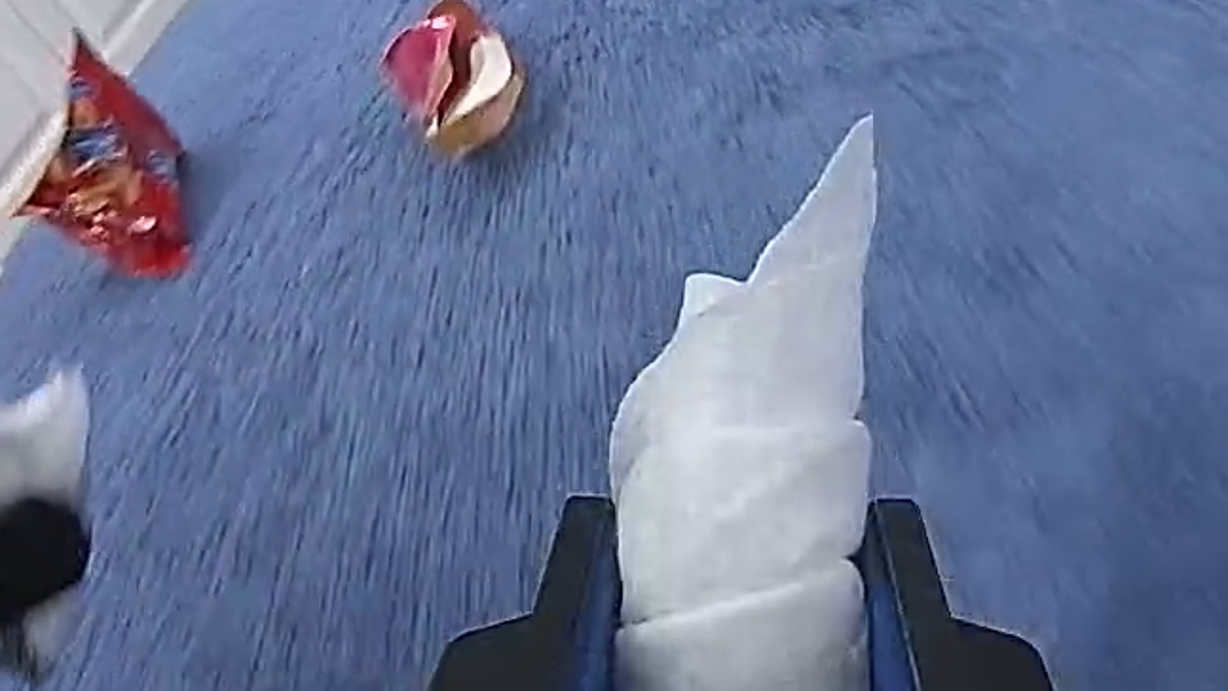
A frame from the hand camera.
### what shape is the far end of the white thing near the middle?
It tapers to a sharp, slanted point.

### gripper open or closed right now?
It's closed on a white, tissue-like item, with the jaws held apart by it.

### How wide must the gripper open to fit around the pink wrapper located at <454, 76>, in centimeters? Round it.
3 centimeters

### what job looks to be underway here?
picking up litter from the carpet

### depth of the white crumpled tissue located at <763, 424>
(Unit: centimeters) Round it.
11 centimeters

